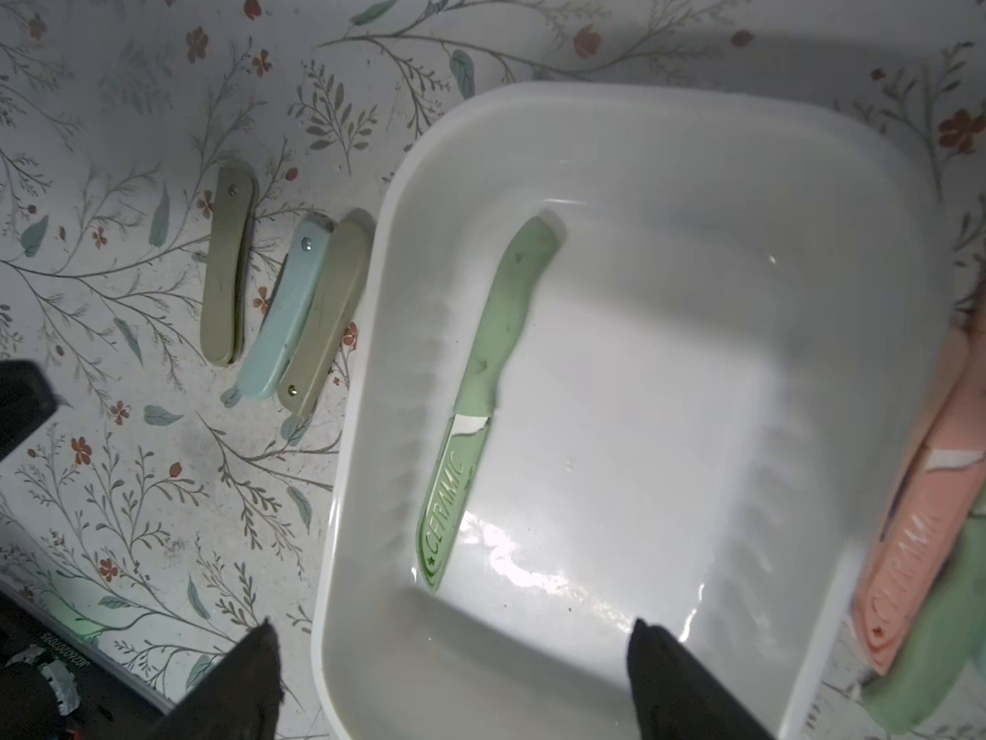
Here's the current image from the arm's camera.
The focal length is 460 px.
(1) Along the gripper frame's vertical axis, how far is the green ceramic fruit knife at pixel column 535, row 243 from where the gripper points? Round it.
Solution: Up: 5 cm.
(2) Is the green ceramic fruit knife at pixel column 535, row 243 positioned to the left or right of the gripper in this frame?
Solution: Right.
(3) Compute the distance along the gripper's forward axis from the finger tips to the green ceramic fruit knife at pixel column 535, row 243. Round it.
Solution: About 15 cm.
